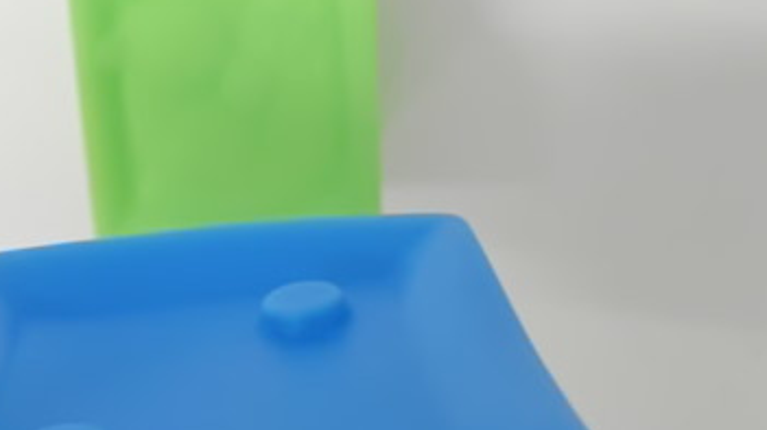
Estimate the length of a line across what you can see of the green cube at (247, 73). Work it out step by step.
Real size ≈ 5.3 cm
Endpoints: (79, 88), (377, 63)
Apparent size = √((377 − 79)² + (88 − 63)²) = 299 px
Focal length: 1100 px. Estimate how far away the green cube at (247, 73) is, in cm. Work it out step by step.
Distance from the camera = focal length × real size / apparent size = 1100 × 5.3 / 299 = 19.5 cm
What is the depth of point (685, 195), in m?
0.252
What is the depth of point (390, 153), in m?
0.249
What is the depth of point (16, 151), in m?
0.250
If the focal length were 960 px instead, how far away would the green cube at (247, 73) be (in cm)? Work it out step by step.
Distance from the camera = focal length × real size / apparent size = 960 × 5.3 / 299 = 17.0 cm
